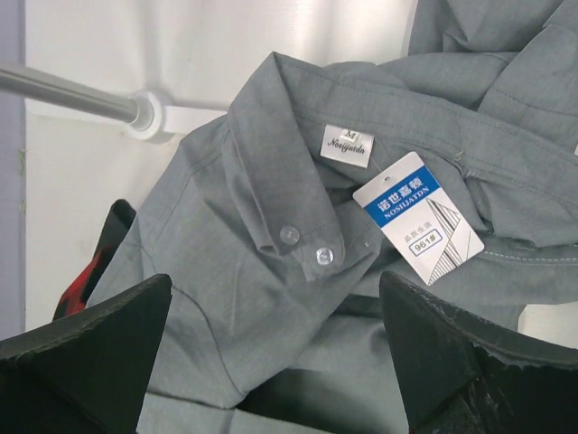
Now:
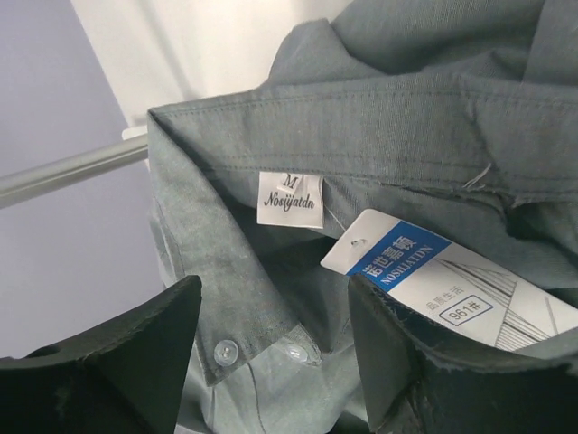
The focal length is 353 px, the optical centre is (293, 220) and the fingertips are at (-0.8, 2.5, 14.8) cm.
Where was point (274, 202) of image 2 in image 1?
[335, 145]
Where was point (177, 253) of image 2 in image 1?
[247, 159]
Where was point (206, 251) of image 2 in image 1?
[276, 163]
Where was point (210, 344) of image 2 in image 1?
[276, 227]
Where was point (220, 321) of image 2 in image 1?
[285, 212]
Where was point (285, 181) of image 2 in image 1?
[347, 133]
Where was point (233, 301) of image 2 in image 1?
[296, 200]
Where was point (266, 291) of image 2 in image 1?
[325, 198]
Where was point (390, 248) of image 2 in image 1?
[406, 186]
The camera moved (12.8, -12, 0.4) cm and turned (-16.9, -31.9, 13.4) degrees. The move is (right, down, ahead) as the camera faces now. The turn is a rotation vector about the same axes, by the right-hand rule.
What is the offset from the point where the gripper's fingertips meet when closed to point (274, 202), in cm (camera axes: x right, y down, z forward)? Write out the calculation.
In image 1: (335, 145)
Lens distortion: small
Without the rotation = (335, 145) rotated by (16.9, 31.9, -13.4) degrees = (555, -58)
Parallax in x = 555 − 274 = 281 px
Pixels from centre = 555 − 293 = 262 px
Depth = (focal length × move right − pixels from centre × move ahead) ÷ parallax = (353 × 12.8 − 262 × 0.4) ÷ 281 = (4518.4 − 104.8) ÷ 281 = 4413.6 ÷ 281 = 15.7 cm
Right of the camera = (x − centre x) × depth ÷ focal length = (274 − 293) × 15.7 ÷ 353 = -0.8 cm
Down from the camera = (y − centre y) × depth ÷ focal length = (202 − 220) × 15.7 ÷ 353 = -0.8 cm
Offset = (right, down, depth) − fingertips = (-0.8, -0.8, 15.7) − (-0.8, 2.5, 14.8) = (0.0, -3.3, 0.9) cm
Between the fingers? no
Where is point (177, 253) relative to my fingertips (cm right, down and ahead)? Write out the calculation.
In image 1: (247, 159)
Lens distortion: small
Without the rotation = (247, 159) rotated by (16.9, 31.9, -13.4) degrees = (429, 20)
Parallax in x = 429 − 177 = 252 px
Pixels from centre = 429 − 293 = 136 px
Depth = (focal length × move right − pixels from centre × move ahead) ÷ parallax = (353 × 12.8 − 136 × 0.4) ÷ 252 = (4518.4 − 54.4) ÷ 252 = 4464 ÷ 252 = 17.7 cm
Right of the camera = (x − centre x) × depth ÷ focal length = (177 − 293) × 17.7 ÷ 353 = -5.8 cm
Down from the camera = (y − centre y) × depth ÷ focal length = (253 − 220) × 17.7 ÷ 353 = 1.7 cm
Offset = (right, down, depth) − fingertips = (-5.8, 1.7, 17.7) − (-0.8, 2.5, 14.8) = (-5.0, -0.8, 2.9) cm
Between the fingers? no
